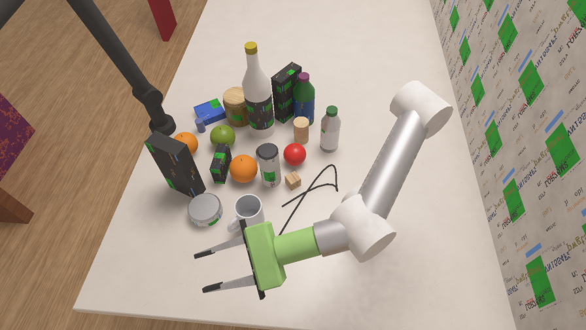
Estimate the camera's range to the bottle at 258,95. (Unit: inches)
36.1 in

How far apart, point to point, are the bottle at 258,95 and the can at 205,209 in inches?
12.7 in

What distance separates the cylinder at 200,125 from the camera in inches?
41.3 in

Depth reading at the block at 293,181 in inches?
36.4 in

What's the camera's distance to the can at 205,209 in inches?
34.5 in

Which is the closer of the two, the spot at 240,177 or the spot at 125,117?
the spot at 240,177

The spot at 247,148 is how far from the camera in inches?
40.8 in

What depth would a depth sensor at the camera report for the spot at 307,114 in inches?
40.8 in

